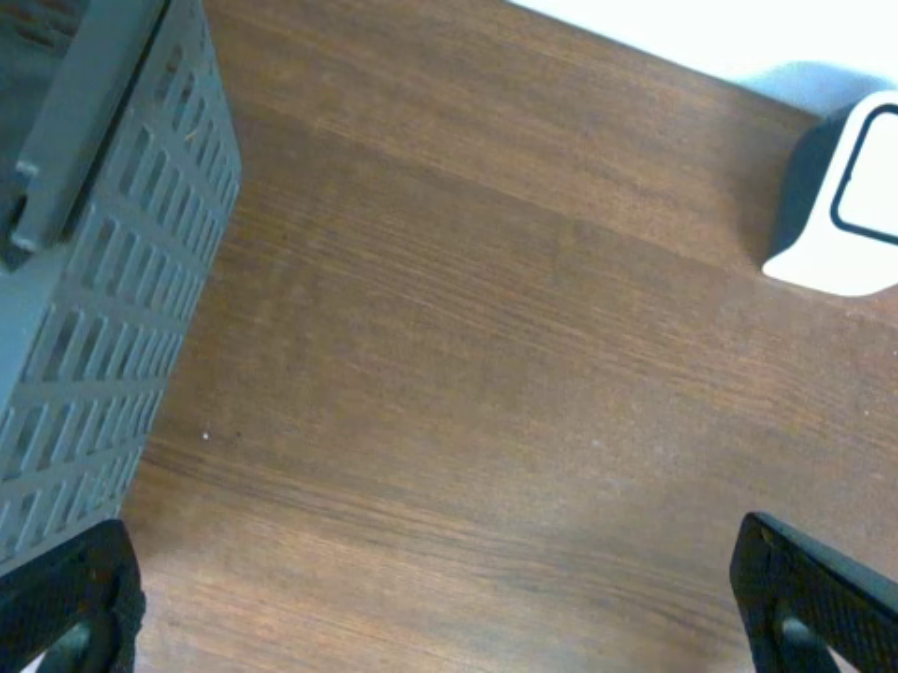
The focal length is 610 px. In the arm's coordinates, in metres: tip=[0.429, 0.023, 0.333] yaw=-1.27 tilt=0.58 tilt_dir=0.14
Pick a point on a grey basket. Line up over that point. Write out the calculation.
Grey basket: pixel (73, 49)
Going straight down, the gripper lands at: (390, 438)
Error right in the image ≈ -0.099 m
Error up in the image ≈ 0.125 m
Image right, in the arm's axes = (cos(yaw), sin(yaw)) = (cos(-1.27), sin(-1.27)) = (0.296, -0.955)
Image up, in the arm's axes = (-sin(yaw), cos(yaw)) = (0.955, 0.296)
Move = error right × image right + error up × image up = -0.099 × (0.296, -0.955) + 0.125 × (0.955, 0.296) = (0.090, 0.132) m
Goal = tip + move = (0.429, 0.023) + (0.090, 0.132) = (0.519, 0.155) m
Length of the move = √(0.090² + 0.132²) = 0.160 m
Already lined up (within 0.02 m)? 0.160 ≥ 0.02, so no
